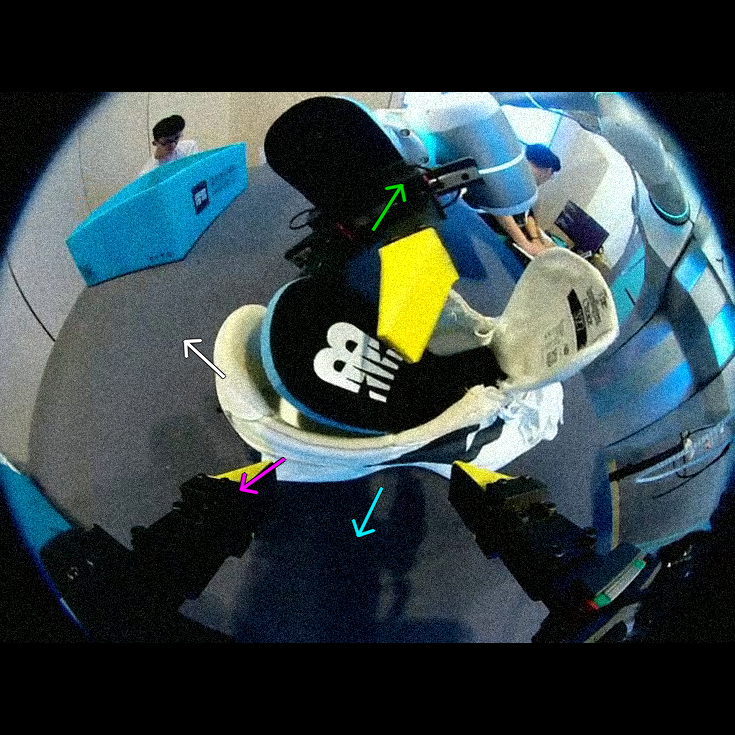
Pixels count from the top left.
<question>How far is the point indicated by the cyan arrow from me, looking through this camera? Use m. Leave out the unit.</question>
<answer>0.152</answer>
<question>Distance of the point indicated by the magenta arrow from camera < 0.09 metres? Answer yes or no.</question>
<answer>yes</answer>
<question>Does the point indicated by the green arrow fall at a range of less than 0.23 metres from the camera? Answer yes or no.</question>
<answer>yes</answer>
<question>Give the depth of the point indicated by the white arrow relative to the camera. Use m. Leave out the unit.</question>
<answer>0.206</answer>
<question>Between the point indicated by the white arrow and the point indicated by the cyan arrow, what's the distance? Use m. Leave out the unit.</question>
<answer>0.249</answer>
